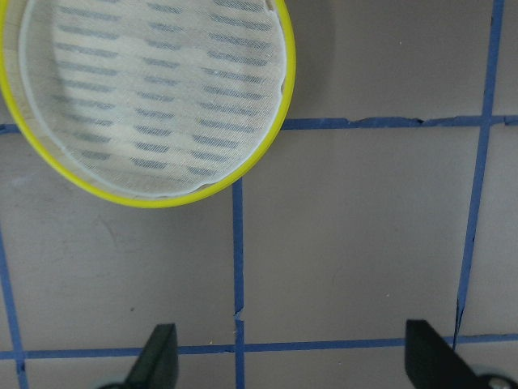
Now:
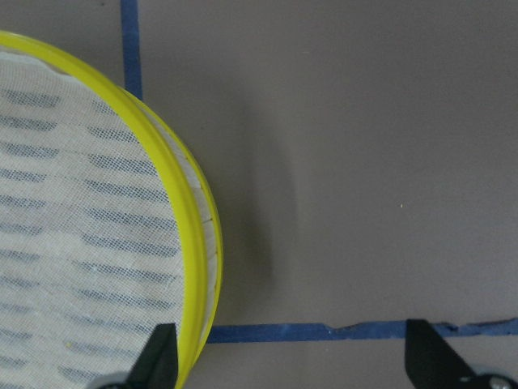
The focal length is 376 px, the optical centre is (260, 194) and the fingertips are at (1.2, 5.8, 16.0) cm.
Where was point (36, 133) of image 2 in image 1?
out of view
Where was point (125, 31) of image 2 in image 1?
out of view
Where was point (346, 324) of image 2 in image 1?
[359, 118]
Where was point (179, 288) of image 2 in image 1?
[268, 86]
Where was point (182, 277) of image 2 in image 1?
[270, 79]
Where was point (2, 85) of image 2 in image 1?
out of view
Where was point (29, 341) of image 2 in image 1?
[173, 118]
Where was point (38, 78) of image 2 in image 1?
out of view
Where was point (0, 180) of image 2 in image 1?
[153, 11]
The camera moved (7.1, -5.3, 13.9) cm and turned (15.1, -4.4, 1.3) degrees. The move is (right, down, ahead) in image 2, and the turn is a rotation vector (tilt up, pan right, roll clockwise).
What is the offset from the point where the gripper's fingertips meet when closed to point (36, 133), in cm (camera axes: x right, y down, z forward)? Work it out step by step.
Same point in image 1: out of view, so can't triangulate
Estimated depth ~ 19.2 cm
Right of the camera = (x - centre x) * depth / focal length = (36 - 260) * 19.2 / 376 = -11.4 cm
Down from the camera = (y - centre y) * depth / focal length = (133 - 194) * 19.2 / 376 = -3.1 cm
Offset = (right, down, depth) - fingertips = (-11.4, -3.1, 19.2) - (1.2, 5.8, 16.0) = (-12.6, -8.9, 3.2) cm
Would closing now pinch that exact spot? no
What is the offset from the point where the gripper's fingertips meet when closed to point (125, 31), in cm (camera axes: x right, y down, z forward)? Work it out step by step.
Same point in image 1: out of view, so can't triangulate
Estimated depth ~ 21.7 cm
Right of the camera = (x - centre x) * depth / focal length = (125 - 260) * 21.7 / 376 = -7.8 cm
Down from the camera = (y - centre y) * depth / focal length = (31 - 194) * 21.7 / 376 = -9.4 cm
Offset = (right, down, depth) - fingertips = (-7.8, -9.4, 21.7) - (1.2, 5.8, 16.0) = (-9.0, -15.2, 5.7) cm
Would closing now pinch that exact spot? no
